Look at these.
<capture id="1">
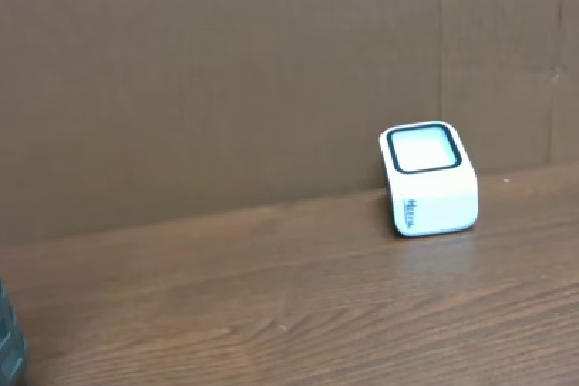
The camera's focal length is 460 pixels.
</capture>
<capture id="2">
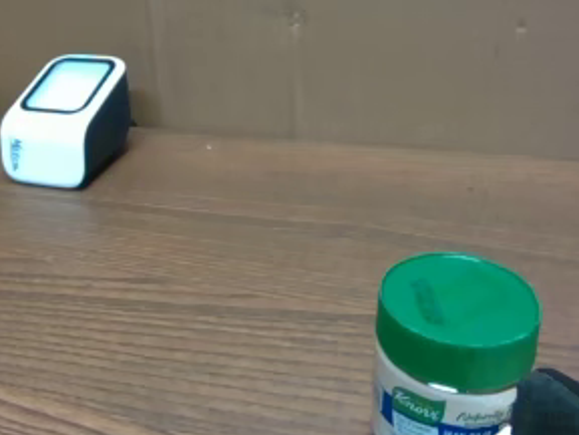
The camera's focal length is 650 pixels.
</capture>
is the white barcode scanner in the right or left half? Left.
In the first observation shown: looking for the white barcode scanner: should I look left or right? Right.
